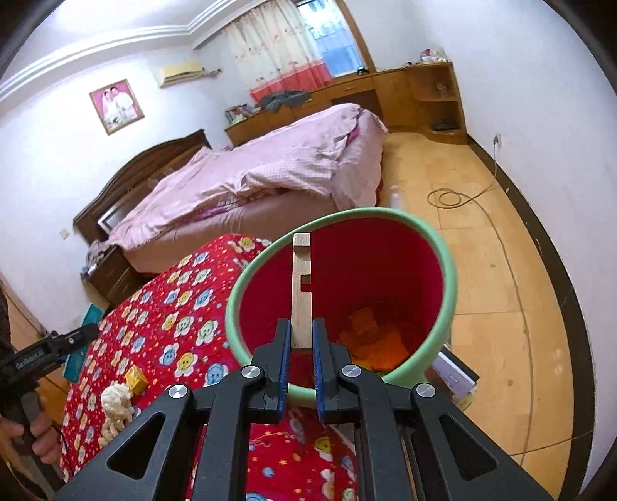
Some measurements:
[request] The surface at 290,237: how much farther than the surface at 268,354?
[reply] Approx. 0.241 m
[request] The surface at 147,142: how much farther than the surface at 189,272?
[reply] Approx. 1.637 m
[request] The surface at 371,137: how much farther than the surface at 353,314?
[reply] Approx. 0.986 m
